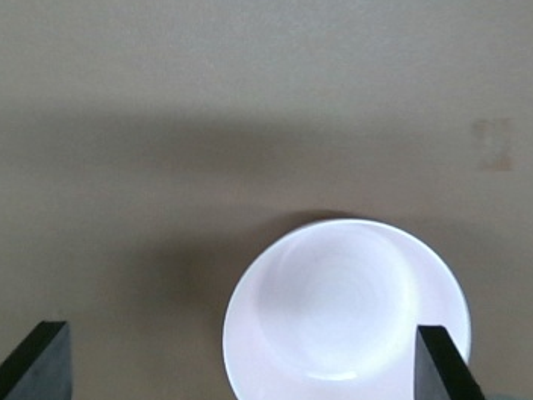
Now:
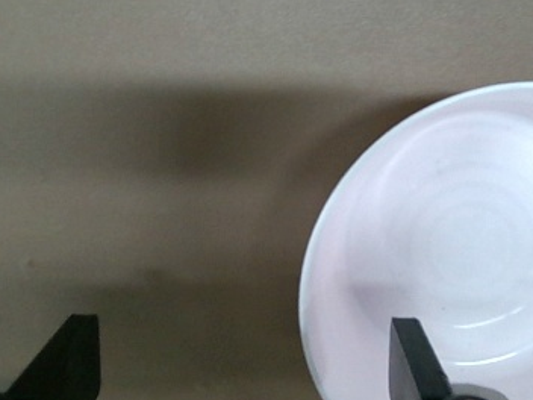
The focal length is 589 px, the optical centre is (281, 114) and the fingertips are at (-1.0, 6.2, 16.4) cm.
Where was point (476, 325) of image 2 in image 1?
[333, 353]
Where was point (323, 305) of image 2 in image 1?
[240, 324]
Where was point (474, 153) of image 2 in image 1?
[341, 248]
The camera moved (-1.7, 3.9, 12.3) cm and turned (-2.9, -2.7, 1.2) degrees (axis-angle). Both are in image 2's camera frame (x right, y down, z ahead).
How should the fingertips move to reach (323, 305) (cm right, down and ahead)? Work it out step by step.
Same point in image 1: (240, 324)
Lens distortion: small
With the camera's turn undone = (240, 324) rotated by (2.9, 2.7, -1.2) degrees = (272, 291)
Parallax in x = 272 - 323 = -51 px
Pixels from centre = 272 - 281 = -9 px
Depth = (focal length * move right - pixels from centre * move ahead) / parallax = (589 * (-1.7) - (-9) * 12.3) / (-51) = (-1001.3 - (-110.7)) / (-51) = -890.6 / (-51) = 17.5 cm
Right of the camera = (x - centre x) * depth / focal length = (323 - 281) * 17.5 / 589 = 1.2 cm
Down from the camera = (y - centre y) * depth / focal length = (305 - 114) * 17.5 / 589 = 5.7 cm
From the fingertips = (right, down, depth) - fingertips = (1.2, 5.7, 17.5) - (-1.0, 6.2, 16.4) = (2.2, -0.5, 1.1) cm
Between the fingers? maybe
